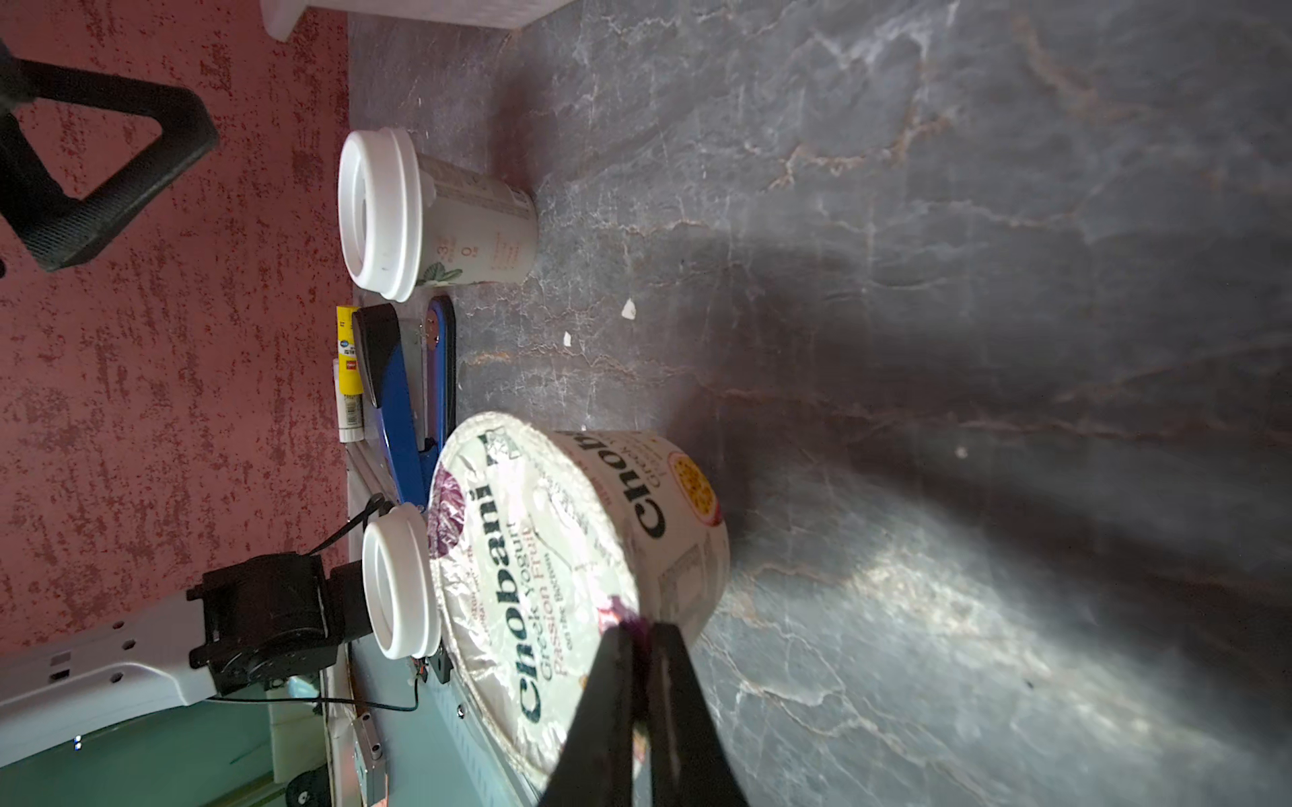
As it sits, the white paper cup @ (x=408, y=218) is 8.1 cm tall.
